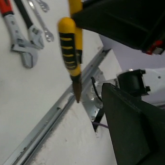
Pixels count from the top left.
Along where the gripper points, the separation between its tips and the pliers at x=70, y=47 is 28 mm.
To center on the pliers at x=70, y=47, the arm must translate right.
